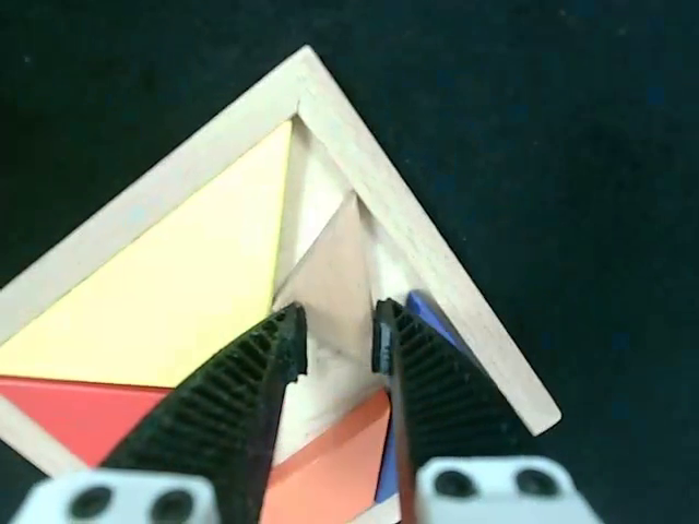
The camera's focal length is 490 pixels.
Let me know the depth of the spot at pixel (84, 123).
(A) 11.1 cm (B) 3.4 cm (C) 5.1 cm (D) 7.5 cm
A

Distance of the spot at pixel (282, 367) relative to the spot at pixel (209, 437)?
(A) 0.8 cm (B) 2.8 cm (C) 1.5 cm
B

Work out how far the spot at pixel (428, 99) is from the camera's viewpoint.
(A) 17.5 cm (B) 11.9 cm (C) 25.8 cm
B

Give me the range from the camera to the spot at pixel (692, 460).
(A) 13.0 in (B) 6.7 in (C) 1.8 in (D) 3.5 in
B

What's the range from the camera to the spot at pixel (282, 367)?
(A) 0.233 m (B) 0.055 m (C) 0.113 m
C

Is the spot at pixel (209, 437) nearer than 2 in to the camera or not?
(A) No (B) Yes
A

